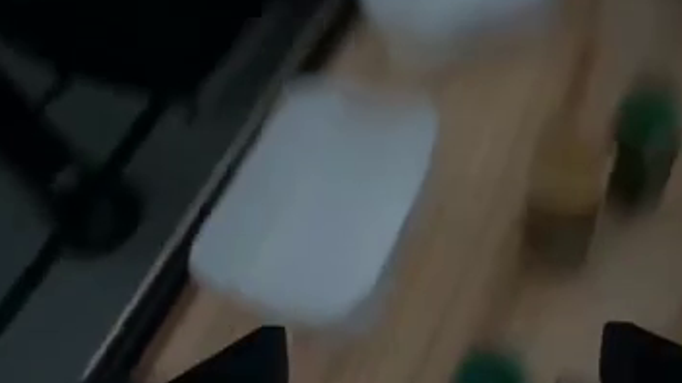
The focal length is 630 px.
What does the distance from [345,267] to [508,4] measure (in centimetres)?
29.1

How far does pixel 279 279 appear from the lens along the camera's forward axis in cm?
53.6

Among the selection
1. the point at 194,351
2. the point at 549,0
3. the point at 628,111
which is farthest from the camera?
the point at 549,0

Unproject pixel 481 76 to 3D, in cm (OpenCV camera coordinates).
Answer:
(14.0, -11.4, 62.6)

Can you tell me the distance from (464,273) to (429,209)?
70 mm

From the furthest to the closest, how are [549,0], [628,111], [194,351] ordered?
[549,0] > [194,351] > [628,111]

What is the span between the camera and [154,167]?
6.148 feet

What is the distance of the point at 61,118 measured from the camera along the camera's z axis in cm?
208.5

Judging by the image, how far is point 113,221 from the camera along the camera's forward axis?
1.722m

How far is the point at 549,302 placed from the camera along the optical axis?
0.471 metres

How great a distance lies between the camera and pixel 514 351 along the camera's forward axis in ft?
1.491

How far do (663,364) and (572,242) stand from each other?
37.5cm

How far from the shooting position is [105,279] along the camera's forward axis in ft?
5.495

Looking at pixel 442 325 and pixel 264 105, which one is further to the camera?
pixel 264 105

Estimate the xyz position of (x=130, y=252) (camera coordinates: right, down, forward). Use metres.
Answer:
(-0.557, 0.166, 1.710)

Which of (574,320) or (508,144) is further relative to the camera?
(508,144)

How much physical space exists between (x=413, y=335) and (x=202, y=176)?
141.2 cm

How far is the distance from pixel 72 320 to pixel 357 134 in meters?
1.327

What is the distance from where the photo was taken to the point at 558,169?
0.413m

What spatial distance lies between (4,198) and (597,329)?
1899 millimetres

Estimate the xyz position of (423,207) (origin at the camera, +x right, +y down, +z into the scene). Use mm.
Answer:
(73, 15, 547)

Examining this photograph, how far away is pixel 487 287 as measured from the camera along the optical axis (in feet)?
1.607

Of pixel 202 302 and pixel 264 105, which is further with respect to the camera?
pixel 264 105
